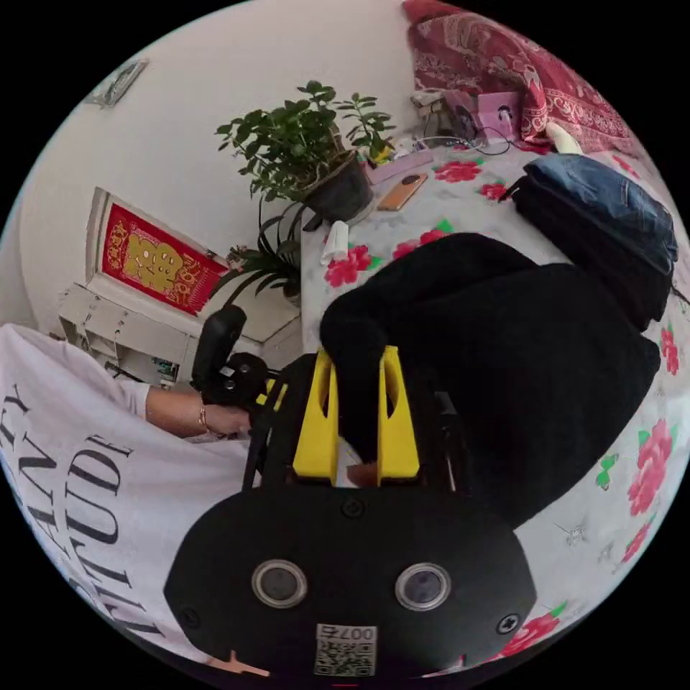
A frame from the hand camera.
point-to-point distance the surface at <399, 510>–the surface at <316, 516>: 0.022 m
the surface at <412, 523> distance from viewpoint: 0.039 m
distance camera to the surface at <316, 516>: 0.042 m
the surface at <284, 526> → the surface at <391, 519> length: 0.028 m
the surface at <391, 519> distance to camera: 0.041 m
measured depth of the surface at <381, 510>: 0.043 m
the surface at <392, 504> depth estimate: 0.044 m
